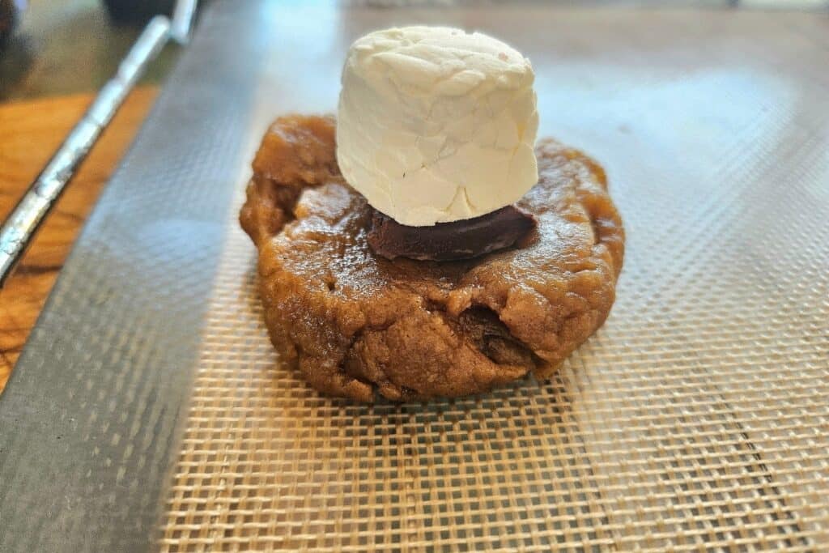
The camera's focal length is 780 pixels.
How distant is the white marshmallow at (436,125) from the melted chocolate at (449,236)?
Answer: 1.8 cm
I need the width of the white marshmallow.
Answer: 2.9 cm
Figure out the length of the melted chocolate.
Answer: 2.6 cm
